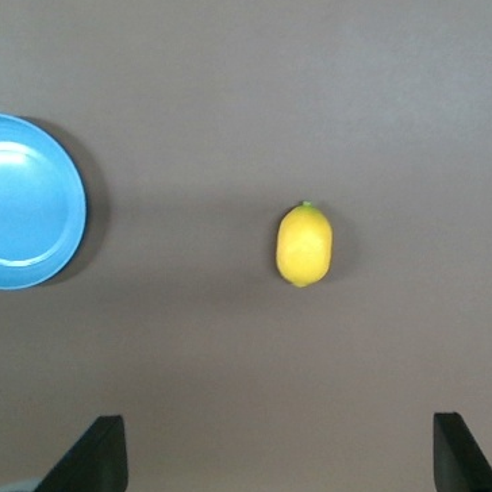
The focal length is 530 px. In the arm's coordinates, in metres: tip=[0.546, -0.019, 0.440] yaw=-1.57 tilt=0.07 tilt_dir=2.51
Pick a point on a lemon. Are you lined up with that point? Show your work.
Lemon: at (304, 241)
Spot straight below the gripper: (316, 225)
Error right in the image ~ -0.012 m
Error up in the image ~ -0.015 m
Image right, in the arm's axes = (cos(yaw), sin(yaw)) = (cos(-1.57), sin(-1.57)) = (0.001, -1.000)
Image up, in the arm's axes = (-sin(yaw), cos(yaw)) = (1.000, 0.001)
Move = error right * image right + error up * image up = -0.012 * (0.001, -1.000) + (-0.015) * (1.000, 0.001) = (-0.015, 0.012) m
New position = tip + move = (0.546, -0.019) + (-0.015, 0.012) = (0.531, -0.007) m
Distance to move = sqrt((-0.015)**2 + 0.012**2) = 0.019 m
Lined up (within 0.02 m)? 0.019 < 0.02, so yes
